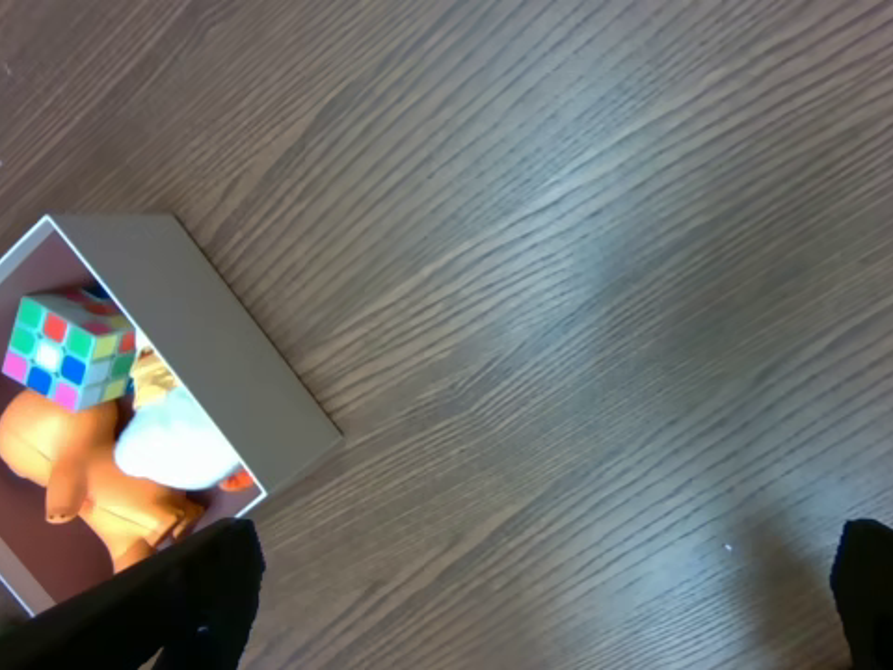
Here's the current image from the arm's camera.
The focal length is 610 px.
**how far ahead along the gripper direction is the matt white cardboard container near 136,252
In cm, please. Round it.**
Roughly 27 cm ahead of the tips.

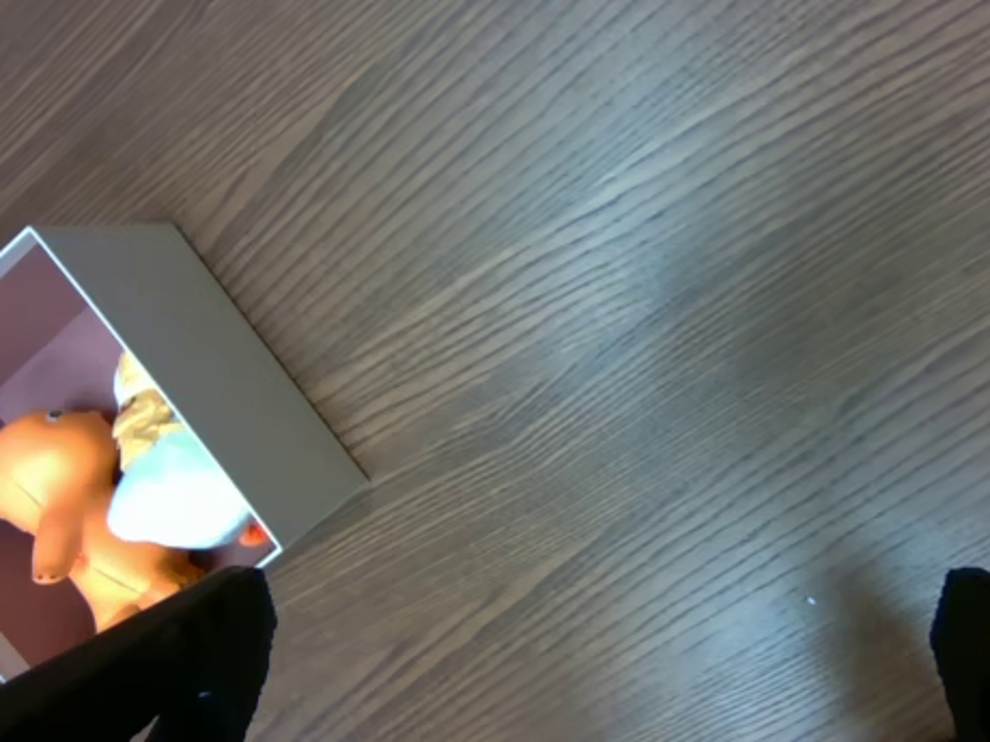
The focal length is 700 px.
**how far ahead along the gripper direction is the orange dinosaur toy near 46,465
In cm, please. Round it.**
Roughly 25 cm ahead of the tips.

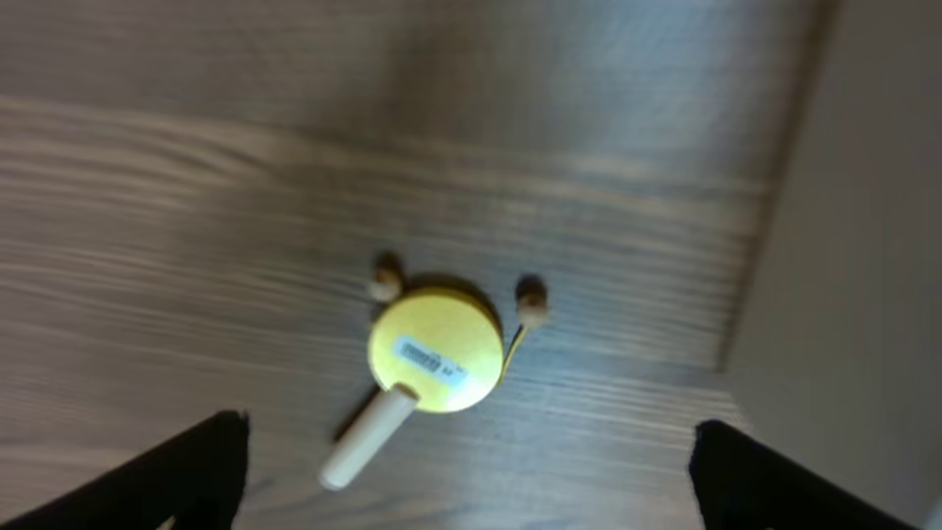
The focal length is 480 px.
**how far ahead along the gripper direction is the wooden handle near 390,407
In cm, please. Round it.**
Roughly 7 cm ahead of the tips.

